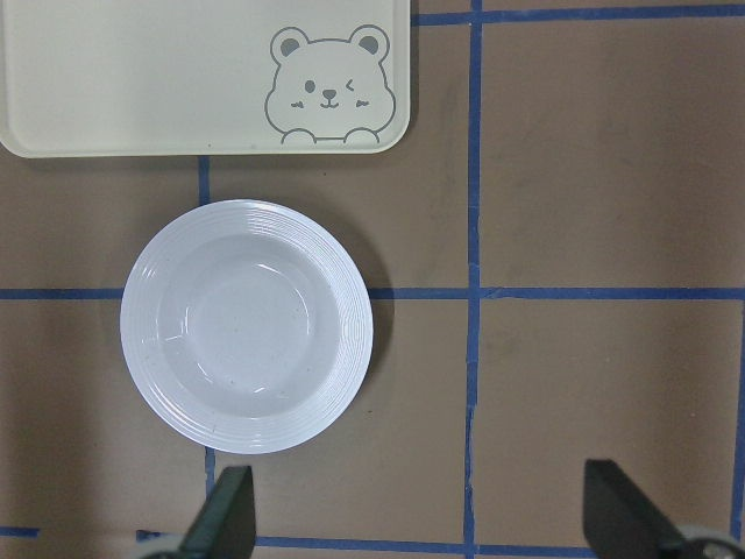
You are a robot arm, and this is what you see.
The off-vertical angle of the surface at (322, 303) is 55 degrees.
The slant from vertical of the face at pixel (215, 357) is 78 degrees.
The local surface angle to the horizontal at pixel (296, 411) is 20 degrees.
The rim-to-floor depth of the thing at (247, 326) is 2.8 cm.
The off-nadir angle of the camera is 7 degrees.
